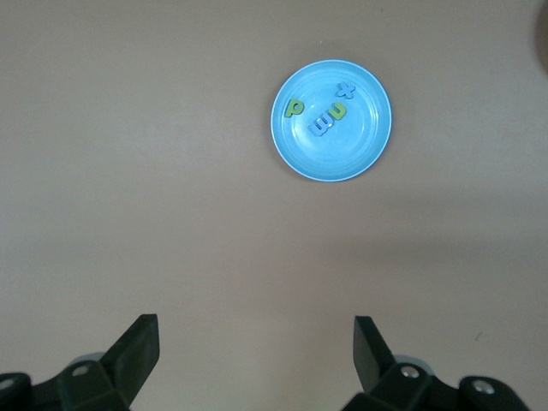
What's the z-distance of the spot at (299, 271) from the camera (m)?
about 0.622 m
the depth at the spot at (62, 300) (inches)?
about 26.4 in
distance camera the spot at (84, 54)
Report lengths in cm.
about 59.8 cm
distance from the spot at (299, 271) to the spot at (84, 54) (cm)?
about 55.8 cm
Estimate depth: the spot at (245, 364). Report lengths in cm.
about 65.7 cm
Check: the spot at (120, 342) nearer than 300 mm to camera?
yes
